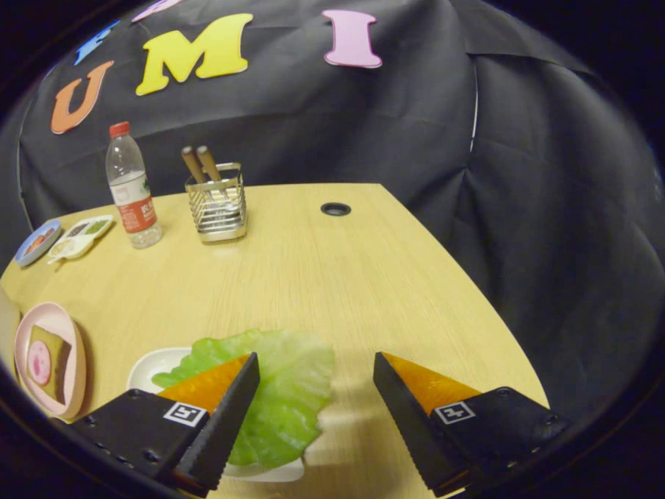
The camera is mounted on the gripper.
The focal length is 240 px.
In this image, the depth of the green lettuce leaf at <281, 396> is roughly 5.4 in.
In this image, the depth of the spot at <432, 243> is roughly 14.7 in.
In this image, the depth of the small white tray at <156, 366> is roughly 5.5 in.
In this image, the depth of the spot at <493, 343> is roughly 7.6 in.
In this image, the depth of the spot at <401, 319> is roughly 9.0 in.
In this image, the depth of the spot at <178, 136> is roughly 19.3 in.
